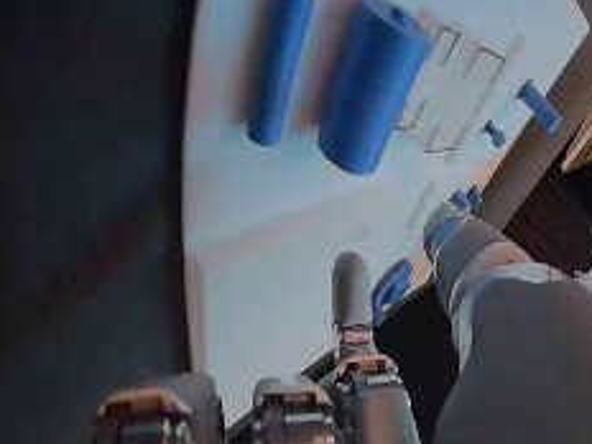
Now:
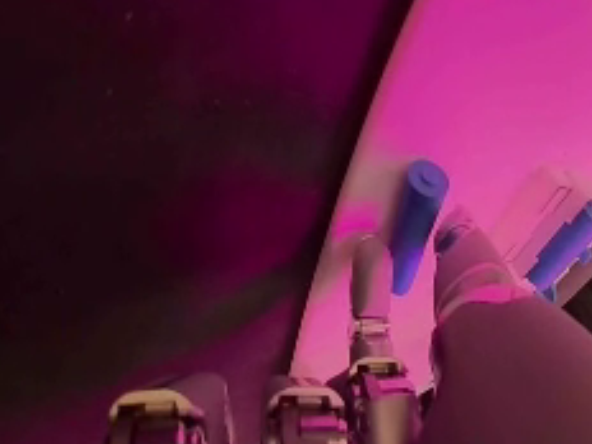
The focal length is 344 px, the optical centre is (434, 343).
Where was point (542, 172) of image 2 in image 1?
[428, 20]
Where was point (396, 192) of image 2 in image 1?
[261, 26]
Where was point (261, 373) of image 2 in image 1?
[154, 281]
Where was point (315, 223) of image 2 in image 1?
[180, 71]
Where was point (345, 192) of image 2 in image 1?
[204, 23]
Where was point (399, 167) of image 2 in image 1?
out of view
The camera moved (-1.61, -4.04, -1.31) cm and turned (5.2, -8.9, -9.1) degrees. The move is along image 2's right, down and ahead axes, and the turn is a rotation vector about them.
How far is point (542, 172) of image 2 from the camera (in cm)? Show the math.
Match in image 1: (428, 20)
Lens distortion: too large to triangulate
Estimated depth: about 16.0 cm
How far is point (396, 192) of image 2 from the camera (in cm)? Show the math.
Match in image 1: (261, 26)
Lens distortion: too large to triangulate
Estimated depth: about 11.5 cm
